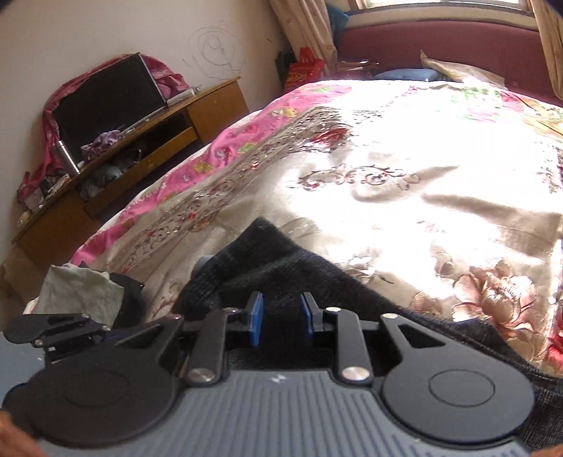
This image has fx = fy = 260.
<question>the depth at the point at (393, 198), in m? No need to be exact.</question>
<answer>0.34m.</answer>
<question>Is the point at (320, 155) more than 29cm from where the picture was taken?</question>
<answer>Yes.</answer>
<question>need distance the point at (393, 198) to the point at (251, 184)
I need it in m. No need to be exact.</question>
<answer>0.25m.</answer>
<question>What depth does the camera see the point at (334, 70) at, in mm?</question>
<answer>1644mm.</answer>
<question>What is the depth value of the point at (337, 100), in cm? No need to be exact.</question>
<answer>79cm.</answer>
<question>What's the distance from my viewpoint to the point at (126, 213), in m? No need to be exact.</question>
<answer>0.62m.</answer>
